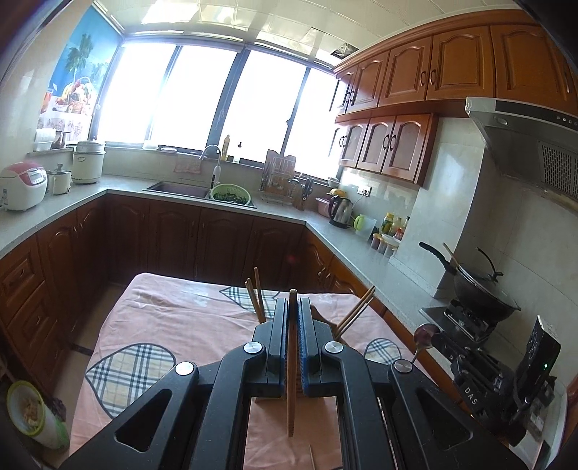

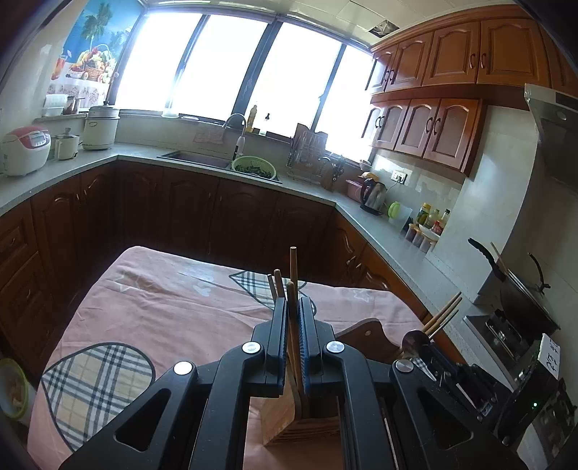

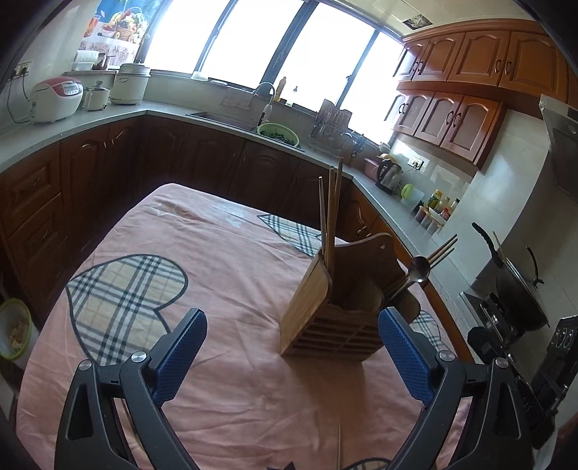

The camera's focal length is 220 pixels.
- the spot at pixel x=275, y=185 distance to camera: 54.5 inches
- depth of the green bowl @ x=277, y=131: 58.8 inches
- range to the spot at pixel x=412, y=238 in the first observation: 41.5 inches
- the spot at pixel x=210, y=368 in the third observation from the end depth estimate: 2.7 inches
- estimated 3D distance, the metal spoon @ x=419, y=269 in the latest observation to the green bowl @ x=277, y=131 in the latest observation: 60.8 inches
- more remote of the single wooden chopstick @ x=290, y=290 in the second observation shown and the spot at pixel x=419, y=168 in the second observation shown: The spot at pixel x=419, y=168 in the second observation shown
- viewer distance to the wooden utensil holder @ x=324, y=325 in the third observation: 9.4 inches
